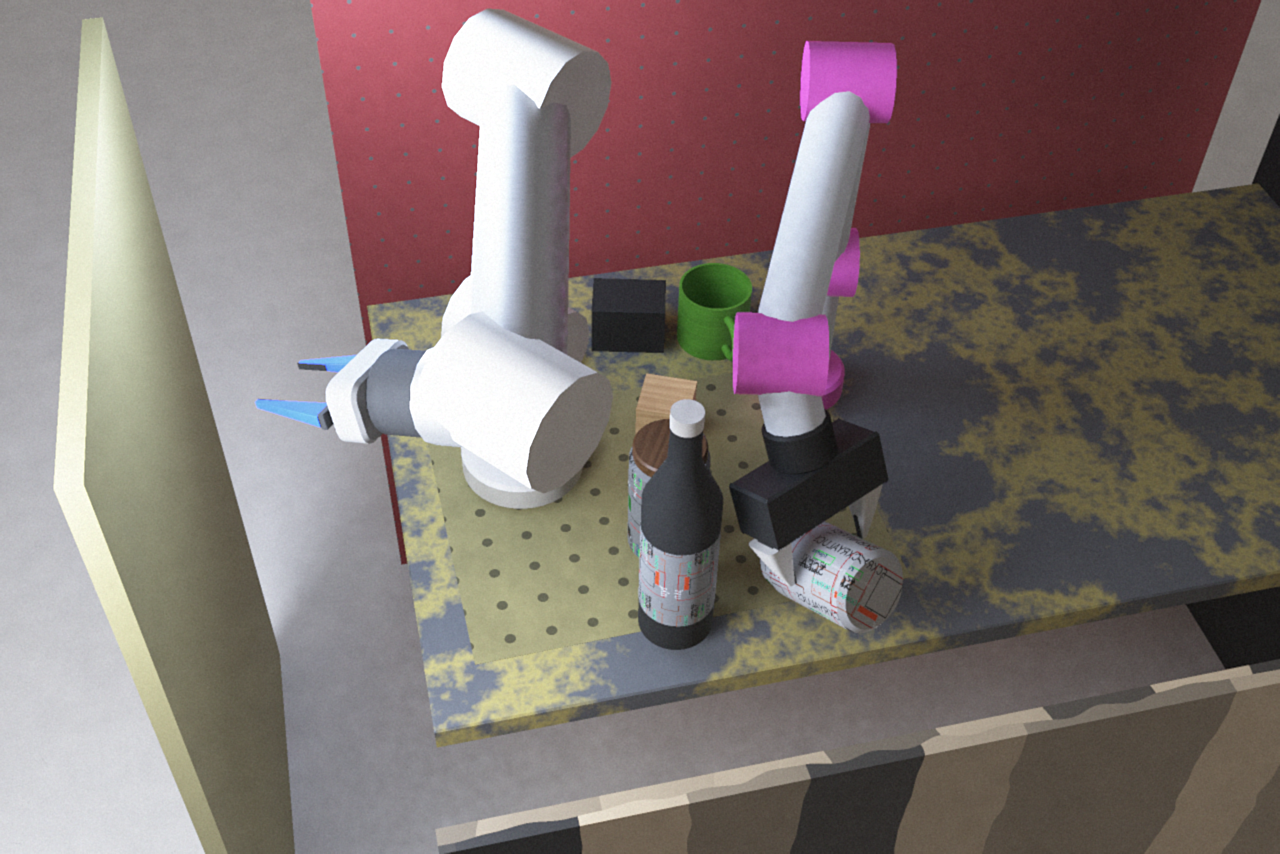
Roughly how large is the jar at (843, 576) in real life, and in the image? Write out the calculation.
Actual span ≈ 11.3 cm
Opposite edges: (792, 549), (896, 605)
Apparent span = sqrt((896 - 792)^2 + (605 - 549)^2) = 118 px
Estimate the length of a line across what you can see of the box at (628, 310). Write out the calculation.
Actual span ≈ 8.6 cm
Opposite edges: (627, 351), (629, 279)
Apparent span = sqrt((629 - 627)^2 + (351 - 279)^2) = 72 px
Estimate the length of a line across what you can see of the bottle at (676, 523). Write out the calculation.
Actual span ≈ 7.3 cm
Opposite edges: (641, 523), (720, 525)
Apparent span = sqrt((720 - 641)^2 + (525 - 523)^2) = 79 px
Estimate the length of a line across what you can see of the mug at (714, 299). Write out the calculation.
Actual span ≈ 11.9 cm
Opposite edges: (711, 360), (717, 263)
Apparent span = sqrt((717 - 711)^2 + (360 - 263)^2) = 97 px
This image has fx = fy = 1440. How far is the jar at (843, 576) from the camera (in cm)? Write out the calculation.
Depth = focal length * actual span / apparent span = 1440 * 11.3 / 118 = 137.9 cm
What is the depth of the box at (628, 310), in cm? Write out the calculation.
Depth = focal length * actual span / apparent span = 1440 * 8.6 / 72 = 172.0 cm
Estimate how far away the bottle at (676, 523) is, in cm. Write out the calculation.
Depth = focal length * actual span / apparent span = 1440 * 7.3 / 79 = 133.1 cm
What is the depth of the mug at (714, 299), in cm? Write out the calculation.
Depth = focal length * actual span / apparent span = 1440 * 11.9 / 97 = 176.7 cm
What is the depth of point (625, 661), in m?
1.429
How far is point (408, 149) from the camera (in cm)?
181.9
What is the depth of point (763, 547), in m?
1.361
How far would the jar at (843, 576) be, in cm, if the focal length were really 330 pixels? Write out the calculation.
Depth = focal length * actual span / apparent span = 330 * 11.3 / 118 = 31.6 cm
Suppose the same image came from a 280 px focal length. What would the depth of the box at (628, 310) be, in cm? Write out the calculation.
Depth = focal length * actual span / apparent span = 280 * 8.6 / 72 = 33.4 cm
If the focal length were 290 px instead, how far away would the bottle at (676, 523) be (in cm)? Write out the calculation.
Depth = focal length * actual span / apparent span = 290 * 7.3 / 79 = 26.8 cm
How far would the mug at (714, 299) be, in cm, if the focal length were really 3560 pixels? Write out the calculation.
Depth = focal length * actual span / apparent span = 3560 * 11.9 / 97 = 436.7 cm
